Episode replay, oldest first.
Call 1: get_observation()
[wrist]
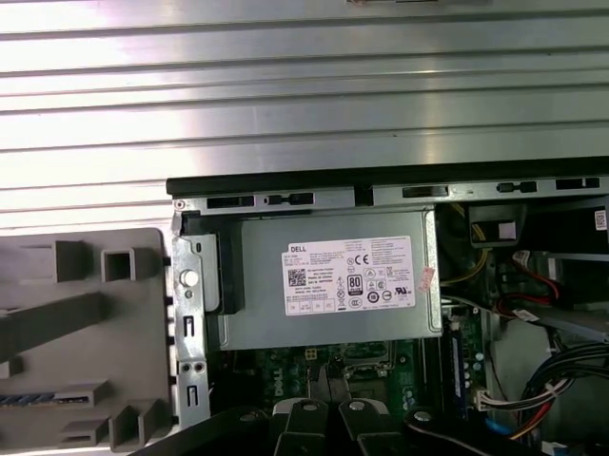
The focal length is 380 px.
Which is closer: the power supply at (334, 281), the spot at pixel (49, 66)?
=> power supply at (334, 281)
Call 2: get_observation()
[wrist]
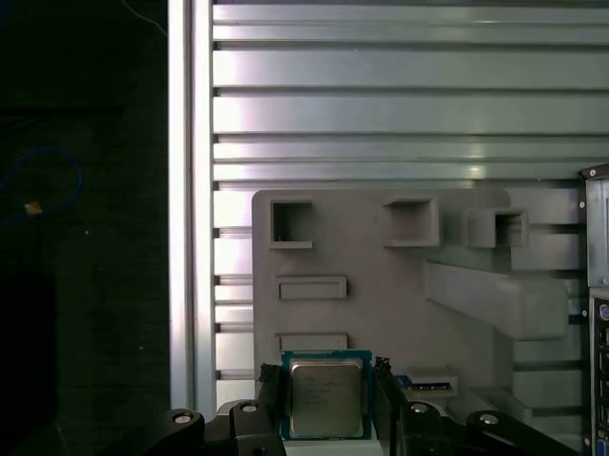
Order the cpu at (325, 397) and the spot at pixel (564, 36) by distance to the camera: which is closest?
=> cpu at (325, 397)
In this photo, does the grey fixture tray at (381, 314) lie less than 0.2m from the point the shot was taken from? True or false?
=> False
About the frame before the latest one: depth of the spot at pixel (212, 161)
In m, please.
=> 0.383
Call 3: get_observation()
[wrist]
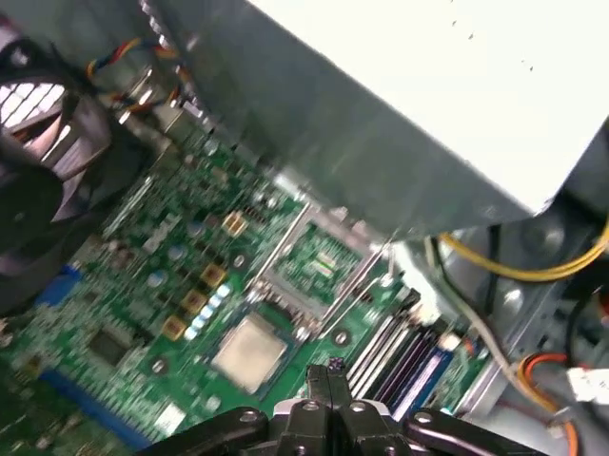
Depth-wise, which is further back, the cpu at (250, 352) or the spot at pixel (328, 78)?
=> cpu at (250, 352)
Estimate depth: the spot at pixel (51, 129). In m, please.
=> 0.134
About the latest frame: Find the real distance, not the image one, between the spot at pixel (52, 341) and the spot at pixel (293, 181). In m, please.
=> 0.167
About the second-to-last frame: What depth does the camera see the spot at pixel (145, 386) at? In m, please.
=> 1.142
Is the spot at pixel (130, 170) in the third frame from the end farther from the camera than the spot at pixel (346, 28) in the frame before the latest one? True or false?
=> True
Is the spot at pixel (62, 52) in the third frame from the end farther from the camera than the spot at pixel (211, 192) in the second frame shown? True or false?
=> True
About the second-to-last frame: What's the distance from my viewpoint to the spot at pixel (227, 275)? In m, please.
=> 0.319
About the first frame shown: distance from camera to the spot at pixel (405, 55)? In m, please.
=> 0.392
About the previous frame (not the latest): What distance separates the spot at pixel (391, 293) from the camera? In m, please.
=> 0.313
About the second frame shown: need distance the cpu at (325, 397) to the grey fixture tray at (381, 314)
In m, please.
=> 0.173
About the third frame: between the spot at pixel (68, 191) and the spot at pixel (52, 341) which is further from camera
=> spot at pixel (52, 341)
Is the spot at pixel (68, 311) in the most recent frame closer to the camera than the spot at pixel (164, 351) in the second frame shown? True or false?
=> True
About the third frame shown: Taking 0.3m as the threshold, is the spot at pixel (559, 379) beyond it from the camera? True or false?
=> False
